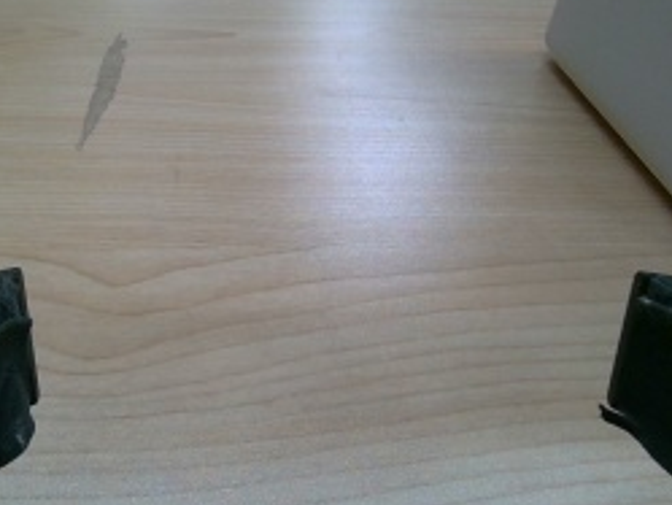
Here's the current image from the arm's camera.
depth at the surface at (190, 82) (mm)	244
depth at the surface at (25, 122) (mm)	208
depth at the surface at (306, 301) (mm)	161
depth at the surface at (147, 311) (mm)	150
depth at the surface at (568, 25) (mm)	263
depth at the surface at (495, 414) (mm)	142
